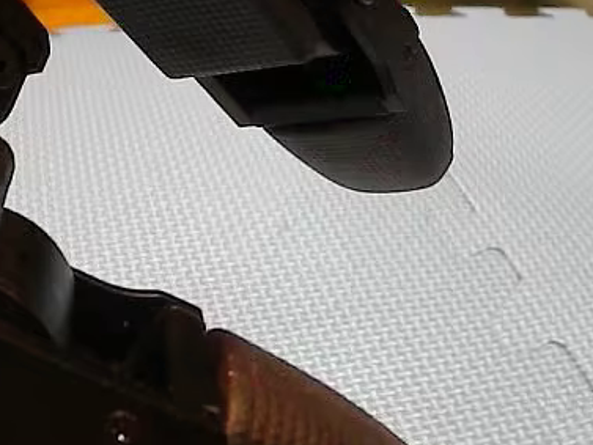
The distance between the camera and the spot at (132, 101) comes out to 48 cm.
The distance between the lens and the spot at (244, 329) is 33 cm.
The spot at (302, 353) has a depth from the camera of 32 cm.
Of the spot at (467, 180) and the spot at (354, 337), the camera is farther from the spot at (467, 180).
